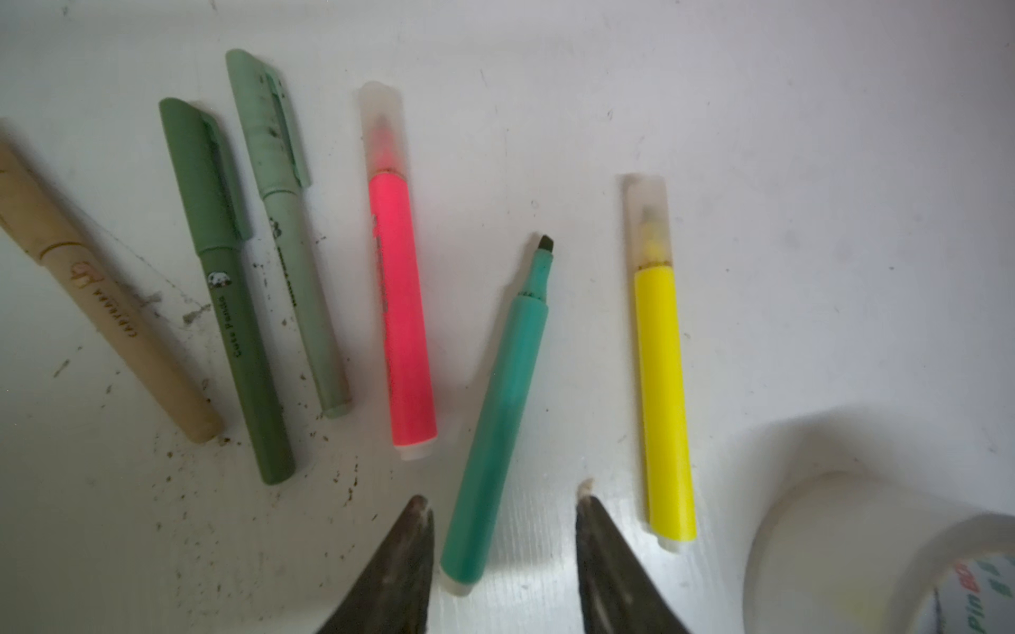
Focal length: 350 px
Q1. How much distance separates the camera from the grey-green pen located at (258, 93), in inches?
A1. roughly 5.3 in

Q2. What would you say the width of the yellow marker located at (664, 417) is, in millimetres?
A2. roughly 15 mm

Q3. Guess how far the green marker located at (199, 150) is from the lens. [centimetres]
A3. roughly 12.9 cm

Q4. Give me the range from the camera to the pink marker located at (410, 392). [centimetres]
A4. roughly 12.5 cm

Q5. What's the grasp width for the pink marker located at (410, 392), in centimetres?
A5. roughly 1.3 cm

